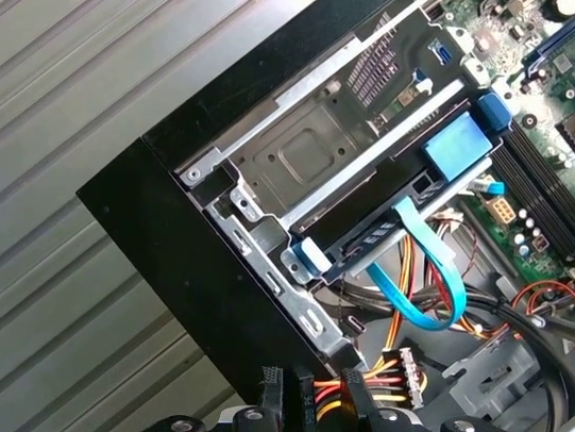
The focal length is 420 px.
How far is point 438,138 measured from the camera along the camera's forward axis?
19.3 cm

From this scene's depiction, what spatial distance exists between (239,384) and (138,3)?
1.056 ft

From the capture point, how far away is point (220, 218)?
0.582 feet

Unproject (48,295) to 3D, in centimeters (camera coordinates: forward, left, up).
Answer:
(34.4, 19.8, -6.6)

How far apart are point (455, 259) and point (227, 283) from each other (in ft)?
0.800

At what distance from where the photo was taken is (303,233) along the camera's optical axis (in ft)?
0.633

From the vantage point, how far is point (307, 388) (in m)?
0.158

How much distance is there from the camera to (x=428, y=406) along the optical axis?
330 mm

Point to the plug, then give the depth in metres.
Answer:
[305,395], 0.158 metres

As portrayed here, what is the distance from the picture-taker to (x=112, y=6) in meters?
0.350

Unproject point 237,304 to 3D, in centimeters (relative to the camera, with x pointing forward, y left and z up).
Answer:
(17.1, 2.0, -3.6)

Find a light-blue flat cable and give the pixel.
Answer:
(456, 297)

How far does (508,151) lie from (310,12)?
0.238 metres

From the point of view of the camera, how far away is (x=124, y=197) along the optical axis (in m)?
0.170

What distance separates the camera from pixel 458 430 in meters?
0.097

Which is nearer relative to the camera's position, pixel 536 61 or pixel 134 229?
pixel 134 229

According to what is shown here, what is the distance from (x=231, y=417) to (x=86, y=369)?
0.288 metres

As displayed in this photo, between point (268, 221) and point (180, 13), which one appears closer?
point (268, 221)

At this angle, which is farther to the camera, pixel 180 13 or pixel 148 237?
pixel 180 13
